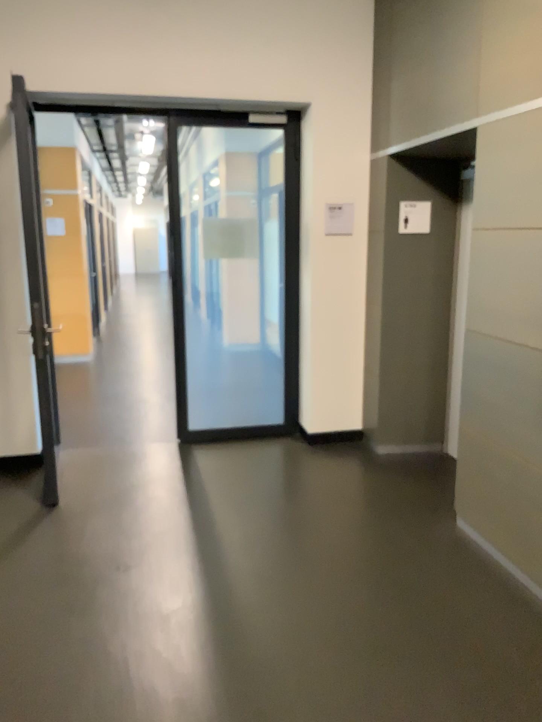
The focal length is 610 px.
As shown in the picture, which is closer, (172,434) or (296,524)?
(296,524)

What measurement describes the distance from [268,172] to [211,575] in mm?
2901

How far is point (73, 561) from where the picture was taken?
118 inches

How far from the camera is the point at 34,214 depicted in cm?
397

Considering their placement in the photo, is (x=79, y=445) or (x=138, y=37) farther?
(x=79, y=445)

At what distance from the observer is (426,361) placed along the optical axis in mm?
4309

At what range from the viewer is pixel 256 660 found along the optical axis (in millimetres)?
2305

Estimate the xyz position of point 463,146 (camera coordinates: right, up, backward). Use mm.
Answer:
(1152, 1233, -3639)

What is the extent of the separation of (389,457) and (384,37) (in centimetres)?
285

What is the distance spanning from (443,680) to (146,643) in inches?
44.4

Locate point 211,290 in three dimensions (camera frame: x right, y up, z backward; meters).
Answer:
(-0.44, 0.47, -4.59)

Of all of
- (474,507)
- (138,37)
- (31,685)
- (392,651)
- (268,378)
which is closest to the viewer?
(31,685)

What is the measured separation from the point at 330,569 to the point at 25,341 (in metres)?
2.48

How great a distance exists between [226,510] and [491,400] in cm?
160

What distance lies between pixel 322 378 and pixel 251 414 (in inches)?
27.0

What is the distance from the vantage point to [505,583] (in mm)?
2805

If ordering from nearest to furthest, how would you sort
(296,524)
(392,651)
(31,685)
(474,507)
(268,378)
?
(31,685), (392,651), (474,507), (296,524), (268,378)

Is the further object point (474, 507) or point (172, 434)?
point (172, 434)

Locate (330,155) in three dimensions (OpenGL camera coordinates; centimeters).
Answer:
(42, 138, -425)

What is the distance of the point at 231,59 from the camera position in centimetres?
402

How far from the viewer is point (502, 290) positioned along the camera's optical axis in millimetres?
2814

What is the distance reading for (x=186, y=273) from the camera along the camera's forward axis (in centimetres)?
462

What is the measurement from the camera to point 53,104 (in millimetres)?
3885
